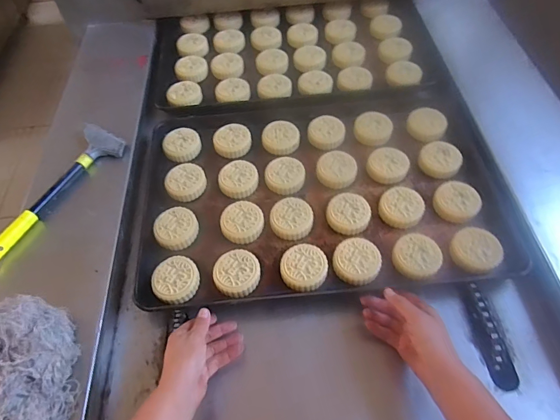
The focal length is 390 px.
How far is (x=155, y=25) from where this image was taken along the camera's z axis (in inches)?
37.72

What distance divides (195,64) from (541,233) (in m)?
0.745

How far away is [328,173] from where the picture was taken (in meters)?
0.710

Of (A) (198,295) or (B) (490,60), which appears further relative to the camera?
(B) (490,60)

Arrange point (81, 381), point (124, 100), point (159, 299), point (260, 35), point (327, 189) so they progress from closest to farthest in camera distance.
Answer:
point (81, 381)
point (159, 299)
point (327, 189)
point (124, 100)
point (260, 35)

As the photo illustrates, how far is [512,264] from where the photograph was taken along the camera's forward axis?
0.619 m

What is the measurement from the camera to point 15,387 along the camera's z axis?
45.7 cm

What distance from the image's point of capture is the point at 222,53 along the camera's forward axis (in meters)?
0.915

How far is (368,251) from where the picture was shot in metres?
0.612

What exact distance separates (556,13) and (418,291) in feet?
4.568

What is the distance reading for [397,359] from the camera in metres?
0.562

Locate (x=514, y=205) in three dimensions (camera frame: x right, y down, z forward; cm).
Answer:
(37.8, -0.7, 64.0)

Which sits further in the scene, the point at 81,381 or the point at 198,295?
the point at 198,295

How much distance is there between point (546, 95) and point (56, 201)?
3.046 feet

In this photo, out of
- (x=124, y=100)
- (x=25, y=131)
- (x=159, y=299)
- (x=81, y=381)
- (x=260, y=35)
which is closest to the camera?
(x=81, y=381)

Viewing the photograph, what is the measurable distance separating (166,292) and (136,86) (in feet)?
1.600

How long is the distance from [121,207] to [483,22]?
842mm

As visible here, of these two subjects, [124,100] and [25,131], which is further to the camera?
[25,131]

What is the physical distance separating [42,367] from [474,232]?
25.07 inches

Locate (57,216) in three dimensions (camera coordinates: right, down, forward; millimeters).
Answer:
(-386, 11, 672)

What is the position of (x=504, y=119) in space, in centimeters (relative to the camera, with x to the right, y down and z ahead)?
(46.1, -18.6, 81.2)

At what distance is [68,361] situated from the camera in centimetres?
50.5

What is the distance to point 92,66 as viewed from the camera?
88.3 centimetres
